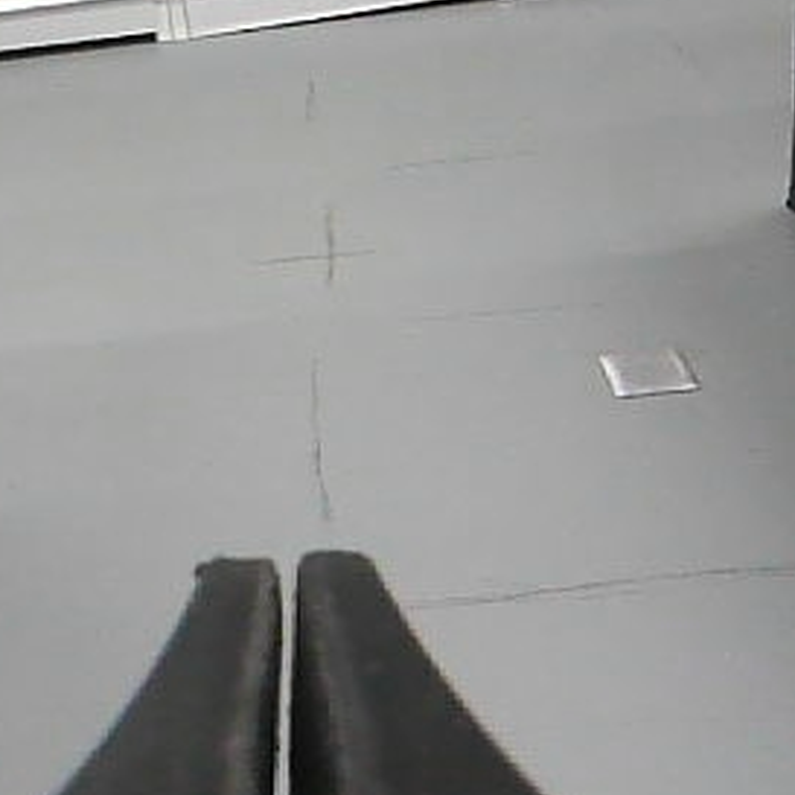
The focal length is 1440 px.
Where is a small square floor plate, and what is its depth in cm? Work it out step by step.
Position in the image: (653, 371)
Edges: (607, 376), (692, 371)
Size in pixels = sqrt((692 - 607)^2 + (376 - 371)^2) = 85 px
Physical size ≈ 11.5 cm
Distance from the camera = focal length * physical size / size in pixels = 1440 * 11.5 / 85 = 194.8 cm
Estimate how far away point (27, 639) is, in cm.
165.3
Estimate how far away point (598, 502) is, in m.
1.762
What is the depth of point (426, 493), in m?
1.823
